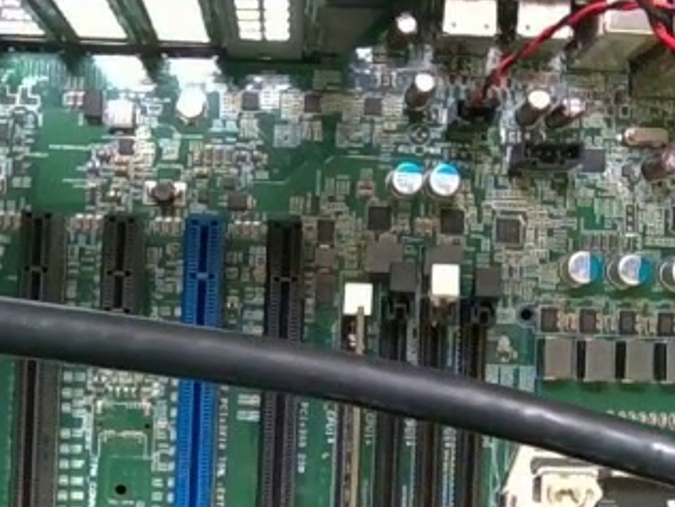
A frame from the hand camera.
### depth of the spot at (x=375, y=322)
The distance from the camera to the spot at (x=375, y=322) is 21.5 cm.

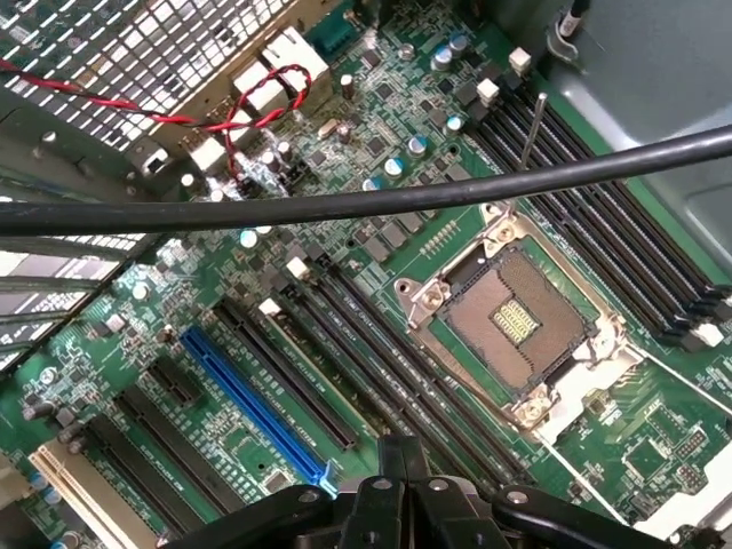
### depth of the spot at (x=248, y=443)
The distance from the camera to the spot at (x=248, y=443) is 21.2 cm.

